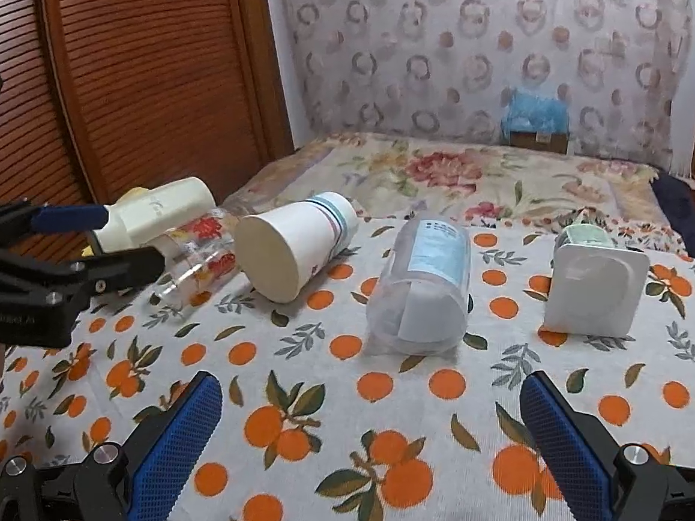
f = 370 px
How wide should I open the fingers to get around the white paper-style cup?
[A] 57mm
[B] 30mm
A
